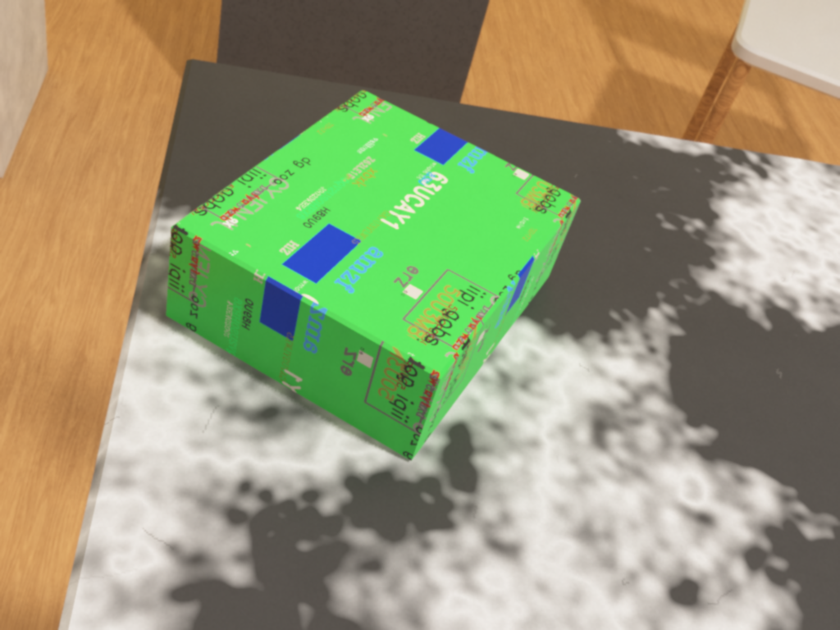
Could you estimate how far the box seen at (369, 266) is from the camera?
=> around 21.4 cm
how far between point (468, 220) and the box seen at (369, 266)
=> around 3.3 cm
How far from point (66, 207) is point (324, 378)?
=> around 151.6 cm
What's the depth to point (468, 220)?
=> around 23.4 cm
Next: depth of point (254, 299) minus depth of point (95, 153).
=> around -151.1 cm
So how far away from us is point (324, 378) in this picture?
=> around 21.3 cm
